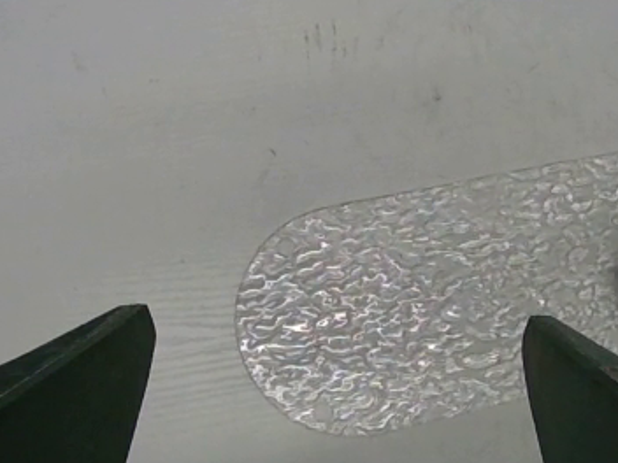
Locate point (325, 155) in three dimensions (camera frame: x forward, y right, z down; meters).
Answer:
(0.367, 0.009, -0.040)

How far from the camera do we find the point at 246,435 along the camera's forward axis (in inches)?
13.04

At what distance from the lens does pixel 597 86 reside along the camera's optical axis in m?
0.385

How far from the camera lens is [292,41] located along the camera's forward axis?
1.255ft

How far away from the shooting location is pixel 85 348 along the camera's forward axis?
0.390 feet

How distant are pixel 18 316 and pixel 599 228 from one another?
301 mm

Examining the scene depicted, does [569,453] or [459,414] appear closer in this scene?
[569,453]

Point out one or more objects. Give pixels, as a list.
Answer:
- clear textured oval sheet [469, 284]

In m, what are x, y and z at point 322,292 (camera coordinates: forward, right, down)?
(0.349, 0.007, 0.031)

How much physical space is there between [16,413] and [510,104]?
0.336m

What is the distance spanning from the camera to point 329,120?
37.2cm

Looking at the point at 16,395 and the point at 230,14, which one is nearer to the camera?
the point at 16,395

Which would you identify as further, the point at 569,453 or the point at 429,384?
the point at 429,384

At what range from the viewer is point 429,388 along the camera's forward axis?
1.112 ft

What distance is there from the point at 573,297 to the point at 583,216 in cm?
4.5

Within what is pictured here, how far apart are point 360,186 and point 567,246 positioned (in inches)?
4.53

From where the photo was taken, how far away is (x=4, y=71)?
1.220 ft

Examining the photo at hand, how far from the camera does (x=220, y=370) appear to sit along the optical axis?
338mm
